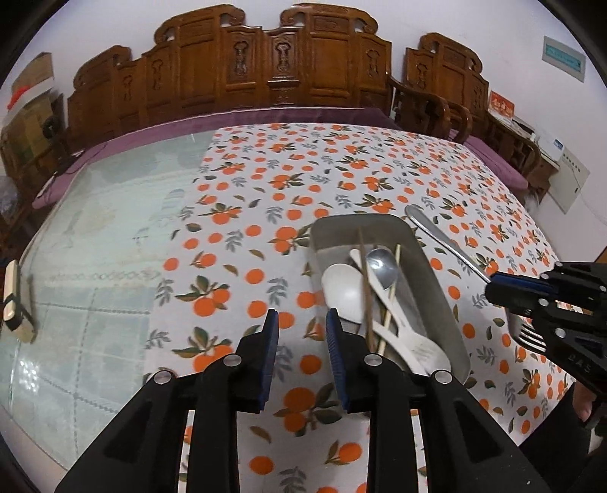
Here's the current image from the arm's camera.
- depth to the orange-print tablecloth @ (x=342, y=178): 40.1cm
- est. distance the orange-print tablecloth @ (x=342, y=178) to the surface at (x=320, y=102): 93.1cm
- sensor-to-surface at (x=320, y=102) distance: 103.5cm
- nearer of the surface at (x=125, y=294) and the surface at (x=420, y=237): the surface at (x=125, y=294)
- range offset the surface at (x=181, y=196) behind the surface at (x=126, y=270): 9.7cm
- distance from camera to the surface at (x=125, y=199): 36.7cm
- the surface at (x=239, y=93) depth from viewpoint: 96.3cm
